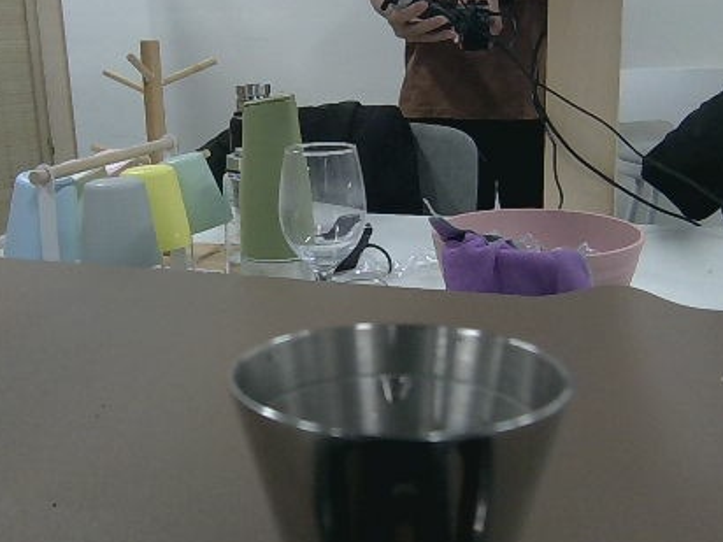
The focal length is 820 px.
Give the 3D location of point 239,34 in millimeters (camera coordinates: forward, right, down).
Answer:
(2632, -401, -780)

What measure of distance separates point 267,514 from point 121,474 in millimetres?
75

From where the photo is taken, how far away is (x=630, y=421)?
15.75 inches

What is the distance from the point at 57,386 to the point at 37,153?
5.513ft

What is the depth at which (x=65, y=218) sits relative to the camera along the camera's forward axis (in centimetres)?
78.3

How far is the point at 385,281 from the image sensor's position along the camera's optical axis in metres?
0.94

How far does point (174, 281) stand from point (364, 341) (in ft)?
1.29

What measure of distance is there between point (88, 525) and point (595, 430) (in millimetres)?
229

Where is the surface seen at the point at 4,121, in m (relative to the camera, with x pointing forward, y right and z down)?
(1.862, -0.837, -0.349)

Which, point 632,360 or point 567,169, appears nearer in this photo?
point 632,360

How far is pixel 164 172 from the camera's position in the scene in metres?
0.82

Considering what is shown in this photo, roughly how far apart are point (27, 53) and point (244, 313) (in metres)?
1.61

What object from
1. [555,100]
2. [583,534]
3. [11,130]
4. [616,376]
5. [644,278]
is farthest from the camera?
[11,130]

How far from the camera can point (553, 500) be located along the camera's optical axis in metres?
0.34

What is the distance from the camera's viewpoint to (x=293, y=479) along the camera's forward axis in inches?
8.12

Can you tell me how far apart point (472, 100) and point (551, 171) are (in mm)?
529

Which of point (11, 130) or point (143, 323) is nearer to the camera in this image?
point (143, 323)

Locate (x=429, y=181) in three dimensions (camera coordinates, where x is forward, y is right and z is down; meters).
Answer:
(1.431, 0.118, -0.157)

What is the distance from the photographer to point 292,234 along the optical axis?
2.263ft

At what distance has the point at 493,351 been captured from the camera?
10.43 inches

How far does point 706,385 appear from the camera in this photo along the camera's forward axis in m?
0.44

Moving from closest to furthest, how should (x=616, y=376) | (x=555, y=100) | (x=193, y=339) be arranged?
1. (x=616, y=376)
2. (x=193, y=339)
3. (x=555, y=100)

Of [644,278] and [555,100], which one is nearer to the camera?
[644,278]
